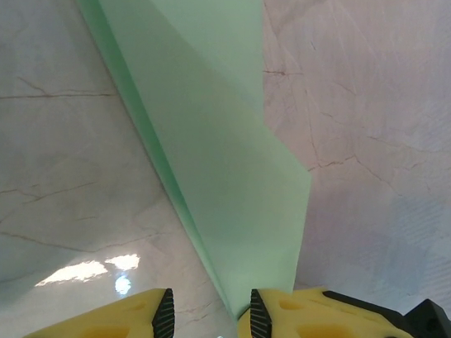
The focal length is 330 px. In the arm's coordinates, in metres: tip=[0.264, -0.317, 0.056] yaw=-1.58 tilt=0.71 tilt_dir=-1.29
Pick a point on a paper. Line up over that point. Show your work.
Paper: at (179, 46)
Spot straight below the gripper: (146, 255)
Offset right in the picture ≈ 0.015 m
Offset up in the picture ≈ 0.074 m
Picture right, in the arm's axes = (cos(yaw), sin(yaw)) = (cos(-1.58), sin(-1.58)) = (-0.009, -1.000)
Picture up, in the arm's axes = (-sin(yaw), cos(yaw)) = (1.000, -0.009)
Move = offset right × picture right + offset up × picture up = 0.015 × (-0.009, -1.000) + 0.074 × (1.000, -0.009) = (0.074, -0.016) m
New position = tip + move = (0.264, -0.317) + (0.074, -0.016) = (0.338, -0.333) m
Distance to move = √(0.074² + (-0.016)²) = 0.076 m
Lined up before moving (within 0.02 m)? 0.076 ≥ 0.02, so no
